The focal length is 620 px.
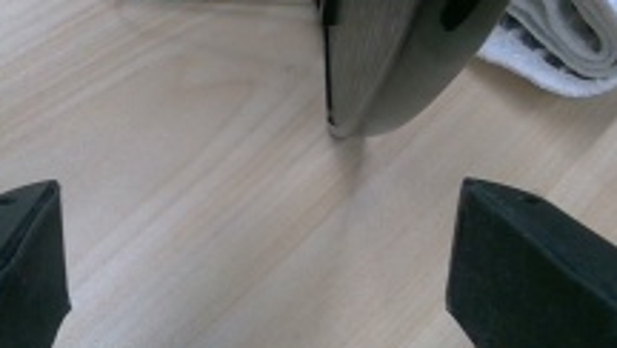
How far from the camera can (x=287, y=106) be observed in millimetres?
197

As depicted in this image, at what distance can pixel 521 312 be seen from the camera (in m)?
0.09

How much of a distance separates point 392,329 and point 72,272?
84 mm

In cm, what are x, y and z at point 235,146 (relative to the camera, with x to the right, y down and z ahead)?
(-2.2, -0.8, 18.4)

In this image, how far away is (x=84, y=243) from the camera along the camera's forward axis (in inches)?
6.14

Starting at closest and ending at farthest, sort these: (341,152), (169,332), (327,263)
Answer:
(169,332), (327,263), (341,152)

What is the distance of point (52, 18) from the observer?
191 millimetres

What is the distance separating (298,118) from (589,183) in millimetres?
93

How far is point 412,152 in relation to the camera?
0.655 feet

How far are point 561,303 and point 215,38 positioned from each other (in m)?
0.15

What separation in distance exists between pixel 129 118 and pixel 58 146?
0.02 meters

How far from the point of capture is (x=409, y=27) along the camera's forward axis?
106mm

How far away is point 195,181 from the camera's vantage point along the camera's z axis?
17.4 cm

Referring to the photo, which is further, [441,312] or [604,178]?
[604,178]

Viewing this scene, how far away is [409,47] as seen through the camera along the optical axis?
109 millimetres

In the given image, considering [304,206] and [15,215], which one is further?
[304,206]

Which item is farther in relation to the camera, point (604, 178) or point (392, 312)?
point (604, 178)

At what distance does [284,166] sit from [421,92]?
7.0 centimetres

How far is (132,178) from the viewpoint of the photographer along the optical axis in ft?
0.56

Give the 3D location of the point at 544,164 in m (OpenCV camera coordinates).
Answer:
(0.072, -0.003, 0.210)

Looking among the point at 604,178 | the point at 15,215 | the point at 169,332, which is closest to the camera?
the point at 15,215

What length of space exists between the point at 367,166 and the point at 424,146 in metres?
0.02

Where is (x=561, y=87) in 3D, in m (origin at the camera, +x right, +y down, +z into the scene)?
(0.078, -0.027, 0.213)
